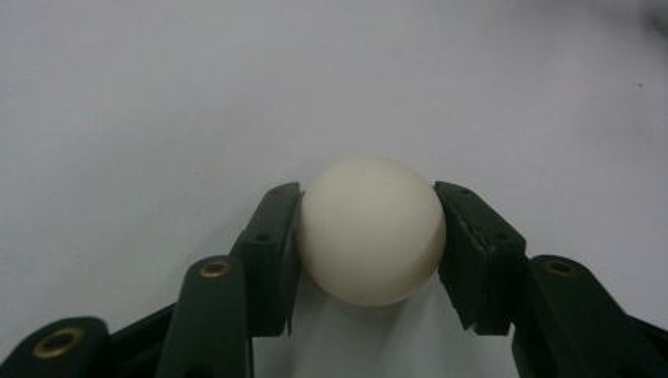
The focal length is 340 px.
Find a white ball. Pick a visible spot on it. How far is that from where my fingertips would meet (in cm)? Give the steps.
Where the fingertips would meet: pixel (363, 211), depth ~ 11.4 cm
White ball: pixel (372, 219), depth ~ 7.1 cm
Forward = object depth - fingertip depth = 7.1 - 11.4 = -4.3 cm
Right of the fingertips ~ -0.2 cm
Down from the fingertips ~ -0.1 cm
Straight-line distance = sqrt(forward**2 + right**2 + down**2) = sqrt((-4.3)**2 + (-0.2)**2 + (-0.1)**2) = 4.3 cm
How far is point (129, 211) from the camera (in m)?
0.113
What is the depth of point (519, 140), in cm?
15.7
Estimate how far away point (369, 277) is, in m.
0.073
